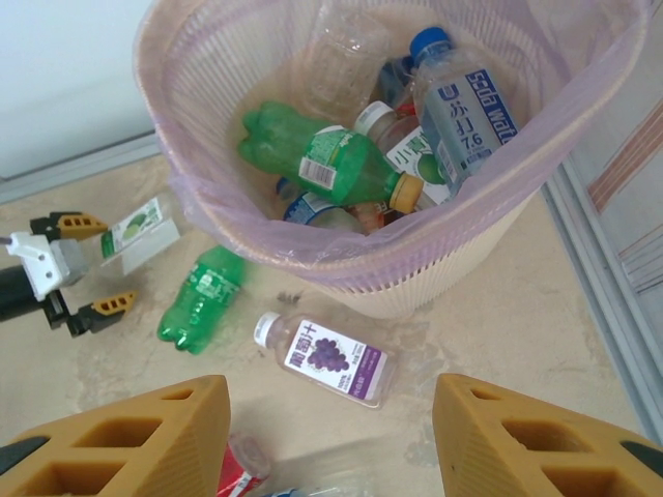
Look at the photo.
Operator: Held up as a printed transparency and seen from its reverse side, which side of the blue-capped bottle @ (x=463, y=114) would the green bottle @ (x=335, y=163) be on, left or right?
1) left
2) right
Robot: 2
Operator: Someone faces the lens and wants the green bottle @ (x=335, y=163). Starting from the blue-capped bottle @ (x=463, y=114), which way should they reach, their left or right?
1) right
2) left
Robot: 1
